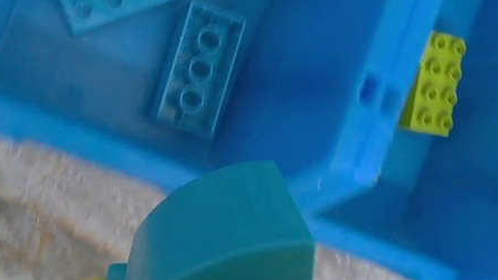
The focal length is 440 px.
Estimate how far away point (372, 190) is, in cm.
29.4
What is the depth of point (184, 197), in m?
0.075
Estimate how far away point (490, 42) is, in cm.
28.8
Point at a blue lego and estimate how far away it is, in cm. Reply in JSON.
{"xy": [204, 57], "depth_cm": 23.0}
